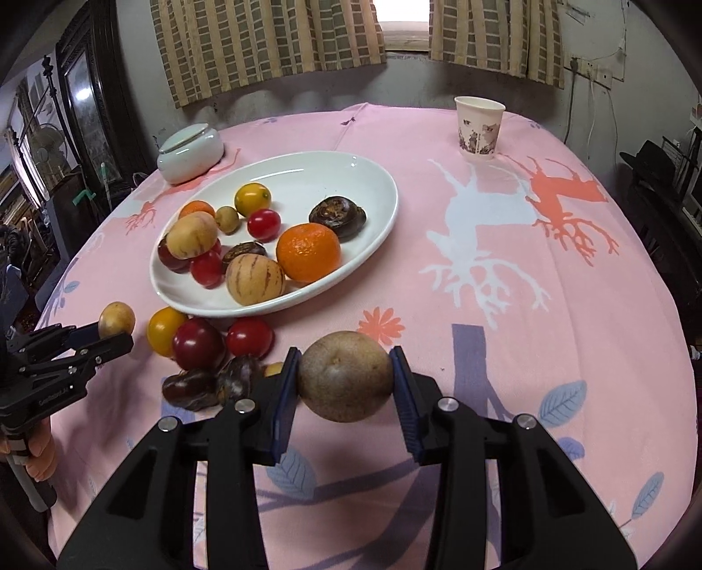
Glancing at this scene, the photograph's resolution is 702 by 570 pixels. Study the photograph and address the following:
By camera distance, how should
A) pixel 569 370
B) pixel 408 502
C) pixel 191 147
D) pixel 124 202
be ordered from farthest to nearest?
pixel 124 202, pixel 191 147, pixel 569 370, pixel 408 502

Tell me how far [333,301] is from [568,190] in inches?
12.63

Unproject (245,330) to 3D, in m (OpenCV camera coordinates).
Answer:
(-0.067, 0.029, 0.167)

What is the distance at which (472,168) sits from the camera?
0.297 meters

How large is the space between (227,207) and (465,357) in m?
0.259

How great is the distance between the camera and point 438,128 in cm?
38.5

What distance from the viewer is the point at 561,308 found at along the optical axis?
0.161 m

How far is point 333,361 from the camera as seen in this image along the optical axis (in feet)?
0.324

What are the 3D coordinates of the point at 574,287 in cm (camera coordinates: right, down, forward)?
(18.9, 0.1, 16.7)

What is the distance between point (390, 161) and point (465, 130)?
0.117m

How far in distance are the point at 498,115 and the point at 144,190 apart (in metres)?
0.648

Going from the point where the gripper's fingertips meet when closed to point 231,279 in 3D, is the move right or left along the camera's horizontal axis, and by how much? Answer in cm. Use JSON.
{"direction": "left", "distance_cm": 7.6}

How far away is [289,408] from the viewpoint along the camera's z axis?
0.088 meters

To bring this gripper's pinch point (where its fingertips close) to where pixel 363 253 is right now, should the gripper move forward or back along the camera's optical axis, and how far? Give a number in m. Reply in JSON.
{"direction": "forward", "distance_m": 0.049}

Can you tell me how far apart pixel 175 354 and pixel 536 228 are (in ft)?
1.071

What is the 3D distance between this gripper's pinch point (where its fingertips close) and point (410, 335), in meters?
0.062

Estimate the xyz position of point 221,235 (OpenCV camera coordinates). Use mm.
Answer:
(-138, -56, 268)

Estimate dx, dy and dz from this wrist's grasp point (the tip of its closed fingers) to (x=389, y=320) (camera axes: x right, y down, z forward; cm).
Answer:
(2.8, -1.3, 5.7)

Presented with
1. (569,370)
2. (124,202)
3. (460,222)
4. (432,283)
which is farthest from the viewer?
(124,202)

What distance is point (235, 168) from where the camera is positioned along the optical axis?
395 millimetres

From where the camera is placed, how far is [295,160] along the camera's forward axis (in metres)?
0.319

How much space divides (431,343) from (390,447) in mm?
72

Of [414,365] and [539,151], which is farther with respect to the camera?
[539,151]

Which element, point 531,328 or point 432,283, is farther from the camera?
point 432,283

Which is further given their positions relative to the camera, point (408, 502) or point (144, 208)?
point (144, 208)

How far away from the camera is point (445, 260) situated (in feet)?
0.699

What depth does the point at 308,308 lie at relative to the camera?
0.201 meters
